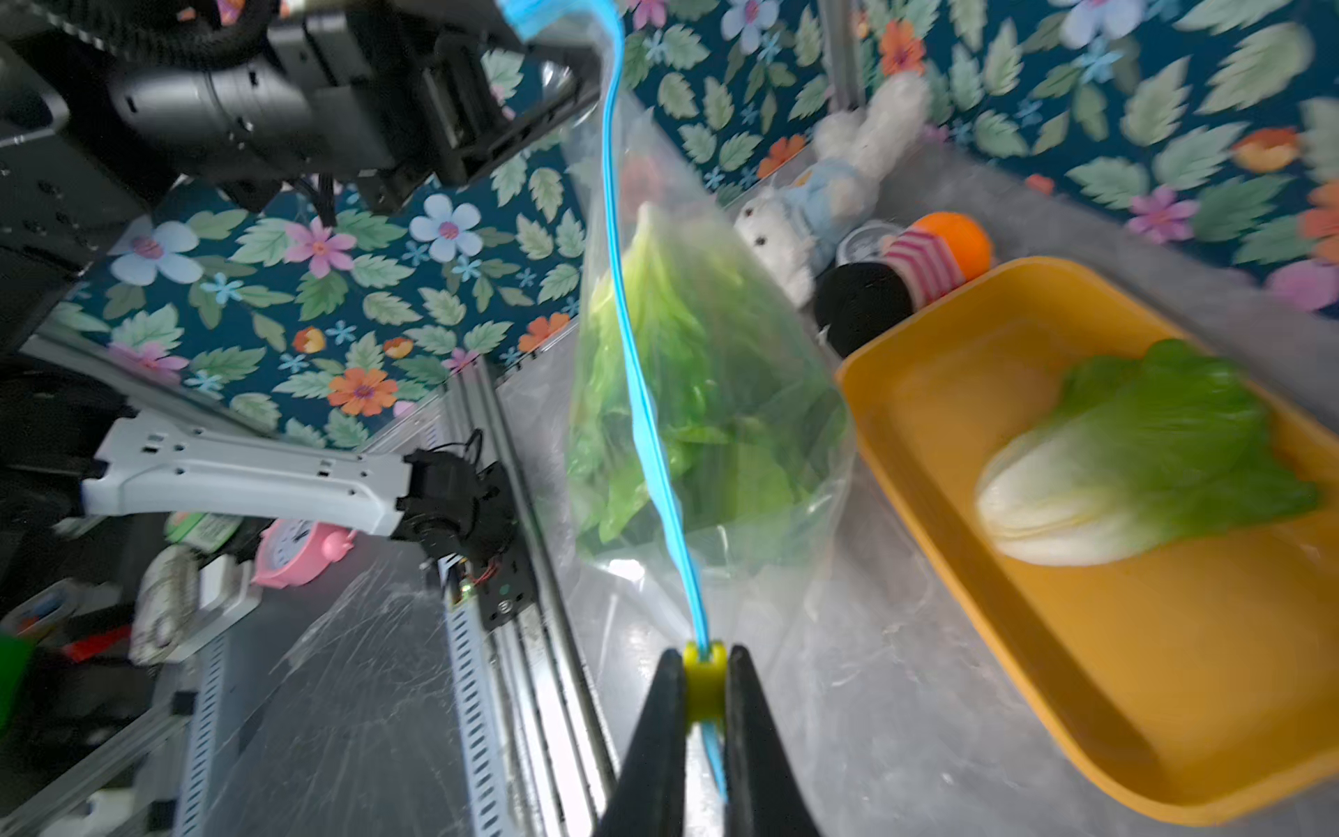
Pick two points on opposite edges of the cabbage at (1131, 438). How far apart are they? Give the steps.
Actual size: about 14.2 cm
Edges: (1111, 357), (1158, 545)
Size in pixels = sqrt((1158 - 1111)^2 + (545 - 357)^2) = 194 px
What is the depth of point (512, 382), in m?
0.724
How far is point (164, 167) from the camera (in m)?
0.214
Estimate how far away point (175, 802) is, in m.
0.568
